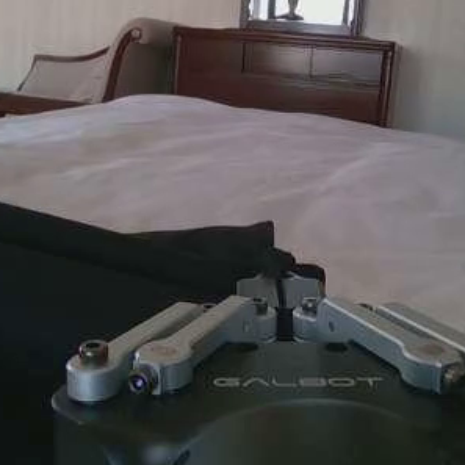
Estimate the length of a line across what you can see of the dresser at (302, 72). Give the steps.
Physical size ≈ 114.1 cm
Opposite edges: (174, 55), (390, 84)
Size in pixels = √((390 − 174)² + (84 − 55)²) = 218 px
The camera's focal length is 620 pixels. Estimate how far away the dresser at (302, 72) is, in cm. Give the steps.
Distance = focal length × physical size / size in pixels = 620 × 114.1 / 218 = 324.5 cm
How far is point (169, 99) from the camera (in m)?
1.596
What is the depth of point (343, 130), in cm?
128.9
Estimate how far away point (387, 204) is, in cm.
64.6
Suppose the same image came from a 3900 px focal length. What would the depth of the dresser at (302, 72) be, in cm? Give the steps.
Distance = focal length × physical size / size in pixels = 3900 × 114.1 / 218 = 2041.2 cm
